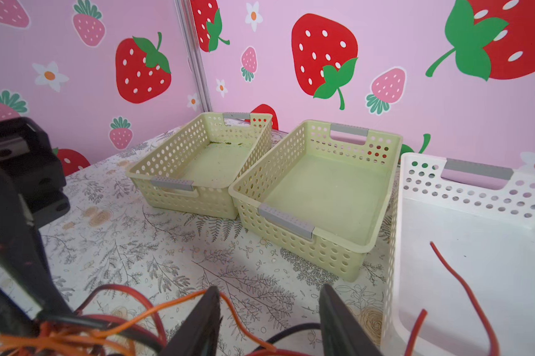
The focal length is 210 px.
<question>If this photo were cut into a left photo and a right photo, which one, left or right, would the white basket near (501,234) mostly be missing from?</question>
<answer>left</answer>
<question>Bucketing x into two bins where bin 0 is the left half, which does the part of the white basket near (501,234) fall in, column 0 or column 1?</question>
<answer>column 1</answer>
